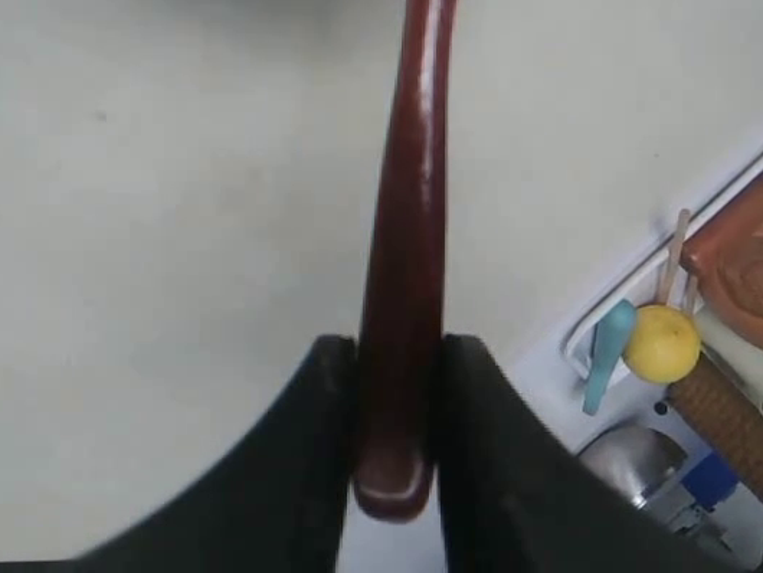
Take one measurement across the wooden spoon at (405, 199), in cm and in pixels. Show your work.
True size: about 1.1 cm
Edges: (378, 197), (446, 202)
Size in the image = sqrt((446 - 378)^2 + (202 - 197)^2) = 68 px
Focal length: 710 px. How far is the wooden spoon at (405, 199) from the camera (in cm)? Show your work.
Depth = focal length * true size / size in the image = 710 * 1.1 / 68 = 11.5 cm
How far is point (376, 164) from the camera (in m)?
0.267
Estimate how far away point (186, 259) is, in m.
0.238
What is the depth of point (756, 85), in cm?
43.8
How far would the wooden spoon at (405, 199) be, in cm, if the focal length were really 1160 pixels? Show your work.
Depth = focal length * true size / size in the image = 1160 * 1.1 / 68 = 18.8 cm
